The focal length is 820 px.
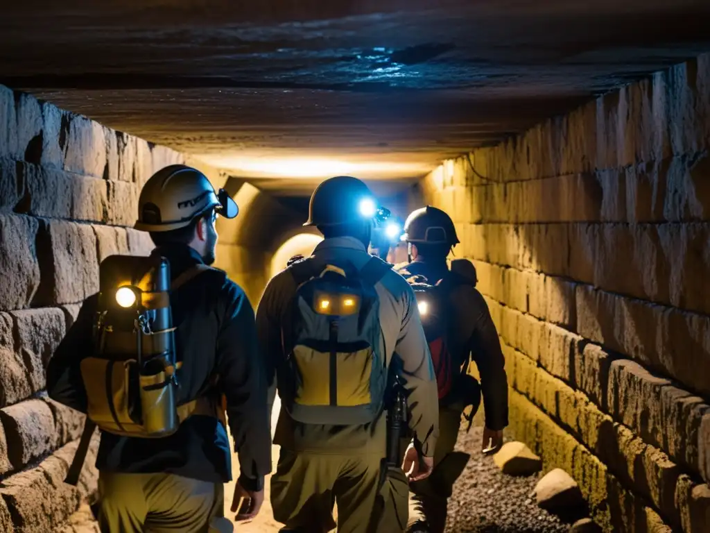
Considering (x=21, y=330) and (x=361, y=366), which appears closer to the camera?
(x=361, y=366)

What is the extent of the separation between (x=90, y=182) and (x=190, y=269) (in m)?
2.62

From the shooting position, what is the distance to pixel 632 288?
4211 millimetres

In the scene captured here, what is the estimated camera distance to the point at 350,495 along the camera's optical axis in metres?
3.17

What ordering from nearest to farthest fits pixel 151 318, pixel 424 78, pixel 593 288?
pixel 151 318 < pixel 424 78 < pixel 593 288

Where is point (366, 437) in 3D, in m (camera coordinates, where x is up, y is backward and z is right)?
(-0.65, -3.11, 0.04)

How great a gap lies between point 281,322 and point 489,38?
135 cm

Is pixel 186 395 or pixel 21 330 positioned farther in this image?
pixel 21 330

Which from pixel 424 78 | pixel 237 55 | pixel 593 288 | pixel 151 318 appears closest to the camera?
pixel 151 318

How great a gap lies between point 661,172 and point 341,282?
174 cm

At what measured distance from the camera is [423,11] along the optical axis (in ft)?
8.75

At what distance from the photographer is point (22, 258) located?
13.3ft

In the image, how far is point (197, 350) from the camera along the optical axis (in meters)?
2.75

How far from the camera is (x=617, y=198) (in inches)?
174

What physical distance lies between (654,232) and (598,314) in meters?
0.94

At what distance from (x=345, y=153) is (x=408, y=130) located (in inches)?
72.9

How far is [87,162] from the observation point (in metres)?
5.17

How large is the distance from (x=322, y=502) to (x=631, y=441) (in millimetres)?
1874

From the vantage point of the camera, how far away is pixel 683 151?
3.58 metres

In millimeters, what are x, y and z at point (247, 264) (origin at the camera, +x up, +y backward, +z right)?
(40, -13578, -1783)

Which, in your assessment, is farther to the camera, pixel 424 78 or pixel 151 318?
pixel 424 78

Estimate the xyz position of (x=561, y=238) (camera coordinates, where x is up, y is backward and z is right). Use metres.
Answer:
(0.19, -5.46, 1.37)

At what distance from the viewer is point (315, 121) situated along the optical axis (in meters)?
5.52
